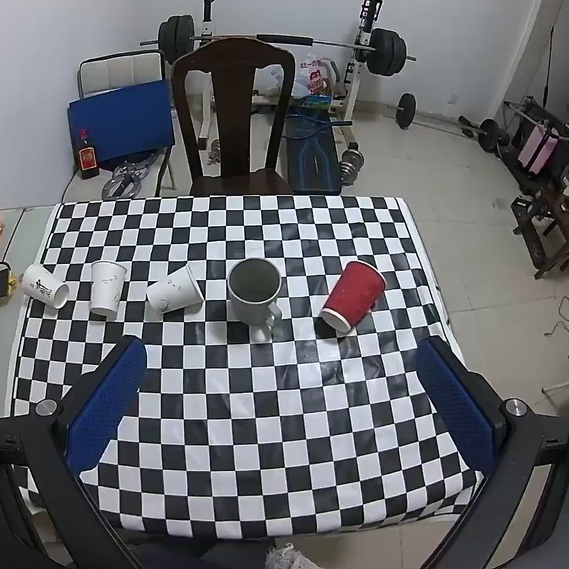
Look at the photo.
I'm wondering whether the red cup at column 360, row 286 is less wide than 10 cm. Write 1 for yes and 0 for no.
1

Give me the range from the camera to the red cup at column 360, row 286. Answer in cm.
55.0 cm

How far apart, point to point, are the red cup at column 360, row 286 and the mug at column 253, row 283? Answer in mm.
188 mm

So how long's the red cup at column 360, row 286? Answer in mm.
128 mm

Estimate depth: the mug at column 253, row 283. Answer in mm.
555 mm

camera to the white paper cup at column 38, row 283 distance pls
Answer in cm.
49.9 cm

